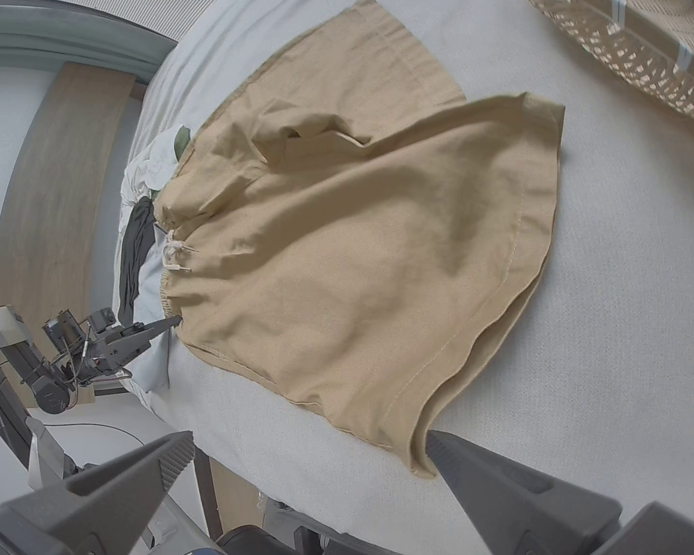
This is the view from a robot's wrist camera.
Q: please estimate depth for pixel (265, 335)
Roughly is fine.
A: The range from the camera to pixel (265, 335) is 9 inches.
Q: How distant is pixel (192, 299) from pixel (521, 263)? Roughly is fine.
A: The distance from pixel (521, 263) to pixel (192, 299) is 14 inches.
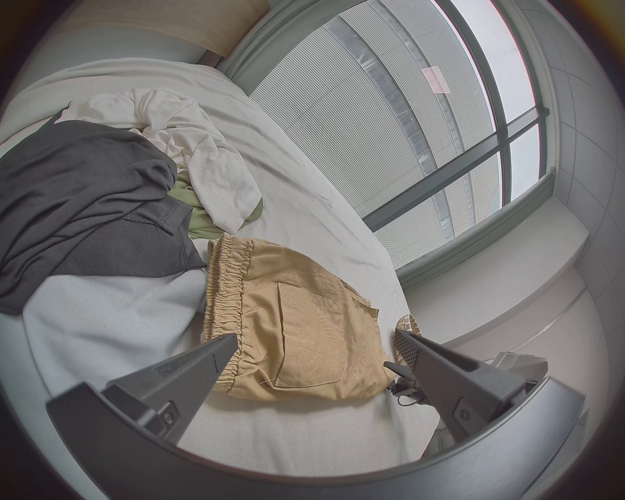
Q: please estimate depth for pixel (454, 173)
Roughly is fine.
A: The range from the camera to pixel (454, 173) is 40 inches.
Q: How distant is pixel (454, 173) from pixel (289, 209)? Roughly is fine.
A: The distance from pixel (289, 209) to pixel (454, 173) is 57 inches.
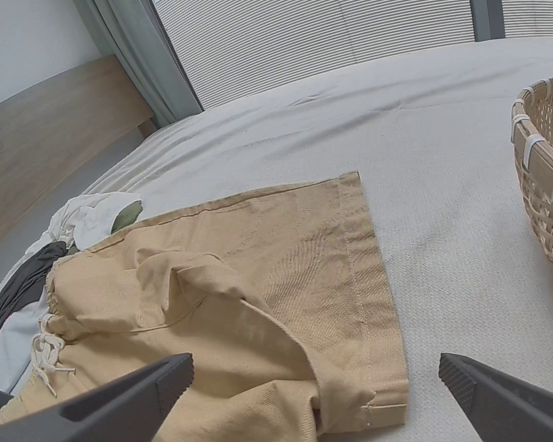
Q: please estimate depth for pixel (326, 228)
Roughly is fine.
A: The range from the camera to pixel (326, 228) is 9 inches.
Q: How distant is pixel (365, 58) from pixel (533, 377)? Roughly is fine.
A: The distance from pixel (533, 377) to pixel (365, 58) is 47 inches.
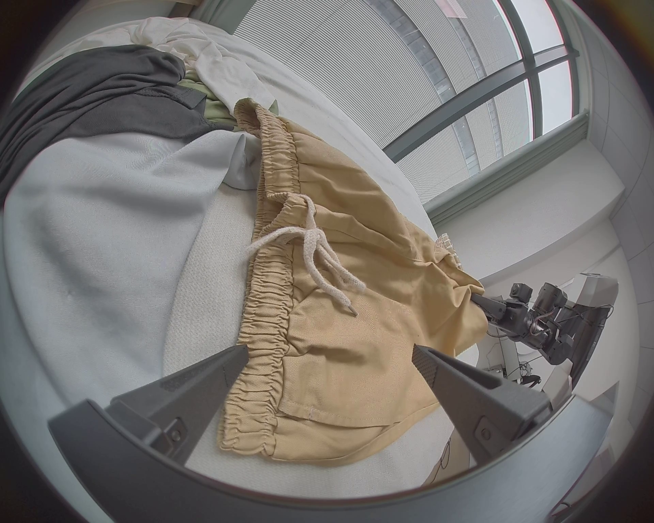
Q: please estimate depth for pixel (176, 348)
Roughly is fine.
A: The range from the camera to pixel (176, 348) is 3 inches.
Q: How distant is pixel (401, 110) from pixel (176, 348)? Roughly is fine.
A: The distance from pixel (176, 348) to pixel (401, 110) is 61 inches.
